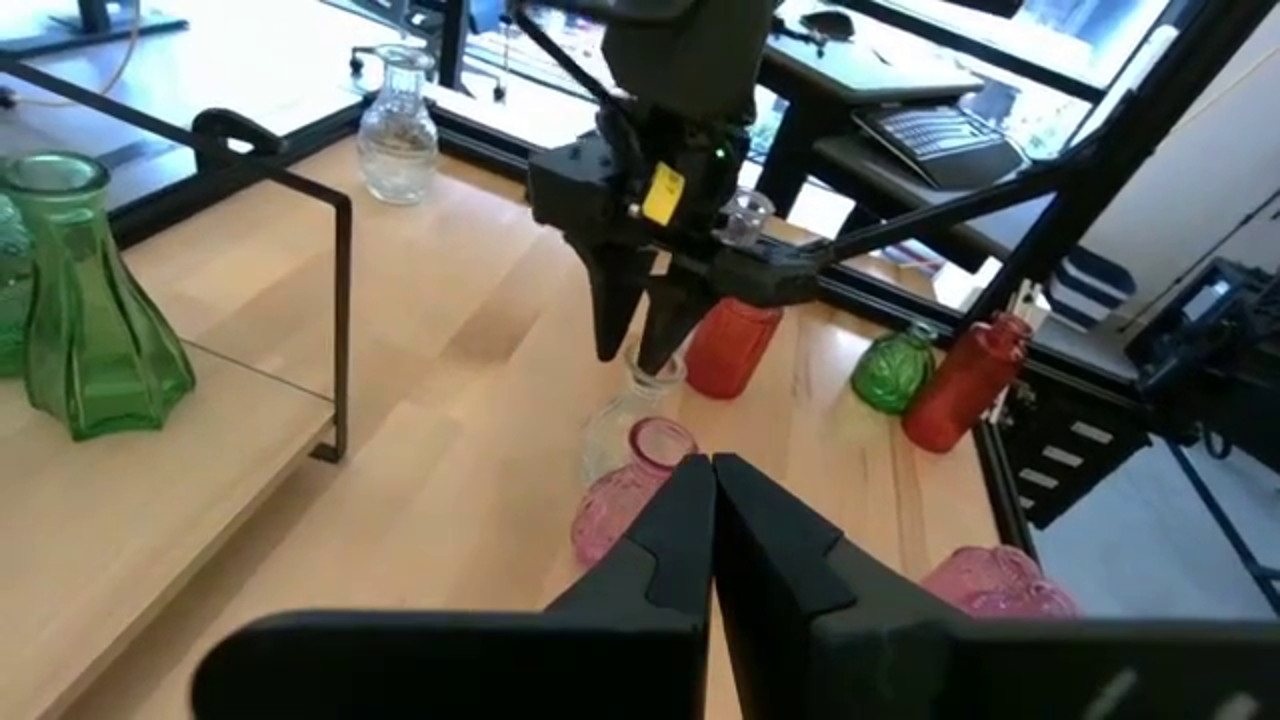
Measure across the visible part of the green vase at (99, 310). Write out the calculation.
True span ≈ 13.1 cm
Opposite edges: (77, 155), (117, 431)
Span in the image = √((117 − 77)² + (431 − 155)²) = 279 px
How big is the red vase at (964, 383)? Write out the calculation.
True span ≈ 13.7 cm
Opposite edges: (915, 440), (1021, 320)
Span in the image = √((1021 − 915)² + (440 − 320)²) = 160 px
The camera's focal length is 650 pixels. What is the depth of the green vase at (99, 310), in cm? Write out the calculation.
Depth = focal length × true span / span in the image = 650 × 13.1 / 279 = 30.5 cm
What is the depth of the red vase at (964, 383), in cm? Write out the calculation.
Depth = focal length × true span / span in the image = 650 × 13.7 / 160 = 55.7 cm
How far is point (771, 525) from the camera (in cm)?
7.7
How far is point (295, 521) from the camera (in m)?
0.358
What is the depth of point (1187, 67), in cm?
50.9
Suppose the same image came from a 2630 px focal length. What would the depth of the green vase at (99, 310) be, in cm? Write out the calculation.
Depth = focal length × true span / span in the image = 2630 × 13.1 / 279 = 123.5 cm
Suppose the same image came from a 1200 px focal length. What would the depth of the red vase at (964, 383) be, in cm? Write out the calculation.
Depth = focal length × true span / span in the image = 1200 × 13.7 / 160 = 102.8 cm
